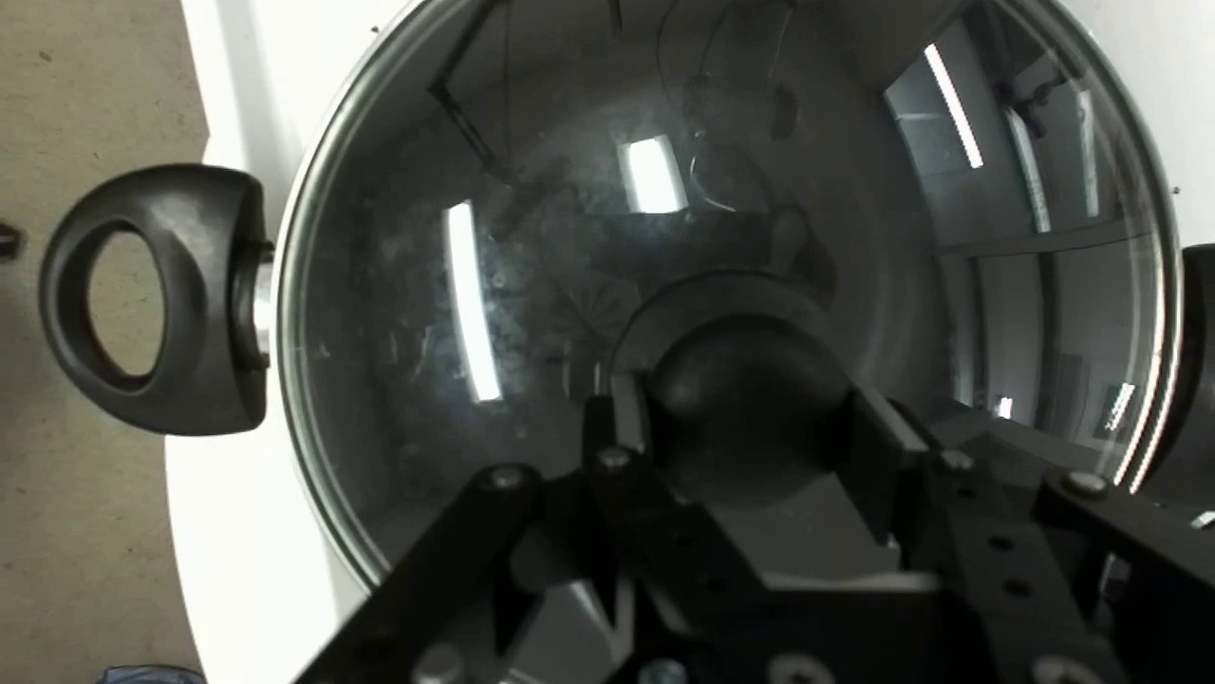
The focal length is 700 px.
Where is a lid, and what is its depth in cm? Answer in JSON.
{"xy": [584, 150], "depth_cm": 21.1}
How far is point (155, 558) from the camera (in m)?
1.109
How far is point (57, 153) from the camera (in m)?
0.984
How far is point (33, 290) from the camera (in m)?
1.015
